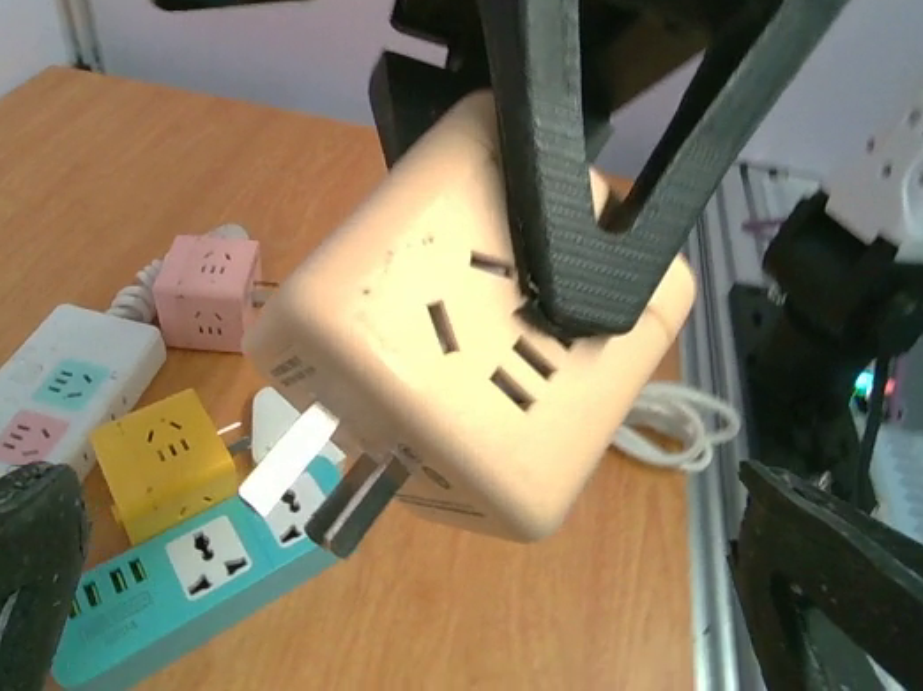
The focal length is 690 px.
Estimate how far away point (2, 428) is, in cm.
39.3
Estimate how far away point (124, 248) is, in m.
0.56
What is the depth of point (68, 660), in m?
0.30
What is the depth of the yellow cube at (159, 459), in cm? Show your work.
Physical size ≈ 6.4 cm
Opposite edges: (134, 410), (188, 517)
Size in pixels = √((188 − 134)² + (517 − 410)²) = 120 px
Depth = focal length × physical size ÷ size in pixels = 690 × 6.4 ÷ 120 = 36.8 cm
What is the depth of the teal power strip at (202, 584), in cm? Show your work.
Physical size ≈ 5.5 cm
Opposite edges: (170, 531), (227, 626)
Size in pixels = √((227 − 170)² + (626 − 531)²) = 111 px
Depth = focal length × physical size ÷ size in pixels = 690 × 5.5 ÷ 111 = 34.2 cm
